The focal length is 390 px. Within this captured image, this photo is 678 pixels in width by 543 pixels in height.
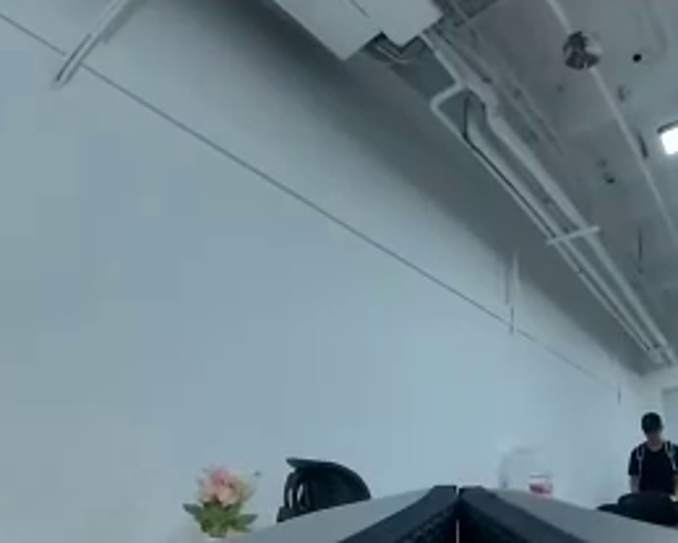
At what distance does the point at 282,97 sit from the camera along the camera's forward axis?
1787 millimetres

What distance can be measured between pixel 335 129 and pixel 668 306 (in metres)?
5.267

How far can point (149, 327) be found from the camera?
46.47 inches

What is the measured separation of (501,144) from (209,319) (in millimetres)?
1674

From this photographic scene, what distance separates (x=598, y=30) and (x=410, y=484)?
9.234 feet

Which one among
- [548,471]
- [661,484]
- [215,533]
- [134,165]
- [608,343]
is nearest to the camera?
[215,533]

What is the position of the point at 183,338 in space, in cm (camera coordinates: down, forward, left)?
(19.8, 123.1, 48.2)

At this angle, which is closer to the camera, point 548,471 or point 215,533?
point 215,533

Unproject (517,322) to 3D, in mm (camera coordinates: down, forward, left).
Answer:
(352, 2504, -1219)

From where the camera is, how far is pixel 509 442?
2063mm

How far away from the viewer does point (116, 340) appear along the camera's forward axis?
3.636ft

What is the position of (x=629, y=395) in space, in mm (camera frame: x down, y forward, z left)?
(1525, 3749, -3443)

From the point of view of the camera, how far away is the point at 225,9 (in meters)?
1.709

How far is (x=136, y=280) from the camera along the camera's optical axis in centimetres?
119.7

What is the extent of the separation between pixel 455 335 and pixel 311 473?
4.319 feet

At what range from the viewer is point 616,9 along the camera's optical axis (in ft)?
5.740

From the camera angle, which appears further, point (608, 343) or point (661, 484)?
point (608, 343)

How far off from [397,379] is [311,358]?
1.470 feet

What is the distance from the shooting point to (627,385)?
3.799 metres

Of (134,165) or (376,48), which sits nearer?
(134,165)

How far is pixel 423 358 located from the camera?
1.845 metres

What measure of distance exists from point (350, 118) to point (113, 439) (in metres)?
1.749

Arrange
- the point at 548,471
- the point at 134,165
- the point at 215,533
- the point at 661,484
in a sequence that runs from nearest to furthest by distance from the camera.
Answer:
the point at 215,533
the point at 134,165
the point at 548,471
the point at 661,484
